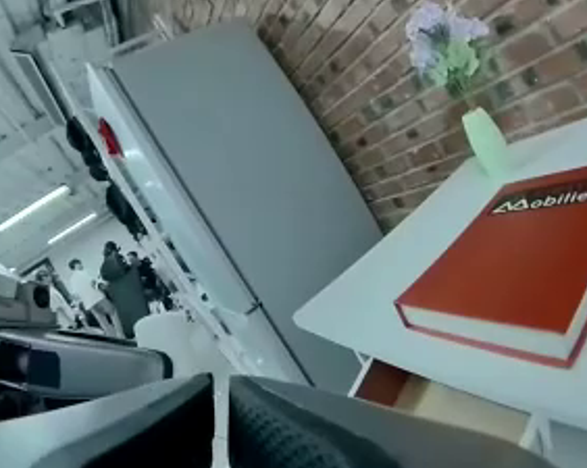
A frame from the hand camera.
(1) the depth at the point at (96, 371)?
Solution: 13.5 centimeters
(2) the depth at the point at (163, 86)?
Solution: 82.9 centimeters
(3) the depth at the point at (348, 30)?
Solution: 83.1 centimeters
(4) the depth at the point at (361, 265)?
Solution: 59.4 centimeters
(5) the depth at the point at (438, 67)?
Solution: 54.7 centimeters
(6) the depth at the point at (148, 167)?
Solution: 83.0 centimeters
